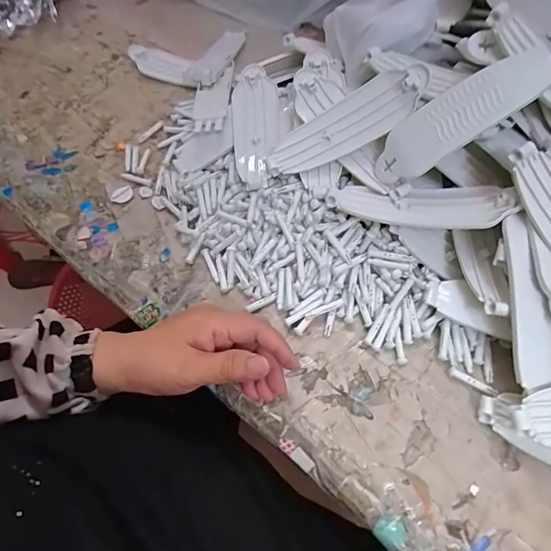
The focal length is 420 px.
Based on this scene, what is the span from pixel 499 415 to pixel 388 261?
148 millimetres

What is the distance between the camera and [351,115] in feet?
1.29

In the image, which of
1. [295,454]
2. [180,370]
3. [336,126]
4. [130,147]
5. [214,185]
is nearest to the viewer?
[180,370]

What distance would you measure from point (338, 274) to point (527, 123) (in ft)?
0.72

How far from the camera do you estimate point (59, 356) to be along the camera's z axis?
0.988 ft

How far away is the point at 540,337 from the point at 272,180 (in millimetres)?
270

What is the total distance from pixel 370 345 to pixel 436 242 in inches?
4.64

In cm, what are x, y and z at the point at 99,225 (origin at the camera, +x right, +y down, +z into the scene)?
(-18.9, -5.4, 44.5)

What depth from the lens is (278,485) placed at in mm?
362

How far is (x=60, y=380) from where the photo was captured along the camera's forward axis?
293mm

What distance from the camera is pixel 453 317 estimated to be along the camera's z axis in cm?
35.8

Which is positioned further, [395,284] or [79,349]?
[395,284]

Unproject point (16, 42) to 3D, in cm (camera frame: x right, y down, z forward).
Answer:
(-41.9, -37.7, 66.4)

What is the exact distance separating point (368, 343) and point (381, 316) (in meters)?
0.03

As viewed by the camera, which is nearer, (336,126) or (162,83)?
(336,126)

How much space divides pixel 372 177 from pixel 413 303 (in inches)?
4.81

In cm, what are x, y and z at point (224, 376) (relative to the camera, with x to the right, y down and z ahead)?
(-3.5, 7.0, 29.2)

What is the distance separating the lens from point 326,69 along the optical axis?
440 millimetres

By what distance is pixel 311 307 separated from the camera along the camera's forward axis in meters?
0.38

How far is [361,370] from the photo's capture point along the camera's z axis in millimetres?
352

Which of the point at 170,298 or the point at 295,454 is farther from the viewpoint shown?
the point at 170,298

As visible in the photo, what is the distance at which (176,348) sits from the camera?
29.5cm

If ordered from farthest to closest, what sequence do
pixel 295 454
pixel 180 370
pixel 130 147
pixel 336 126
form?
pixel 130 147 > pixel 336 126 > pixel 295 454 > pixel 180 370
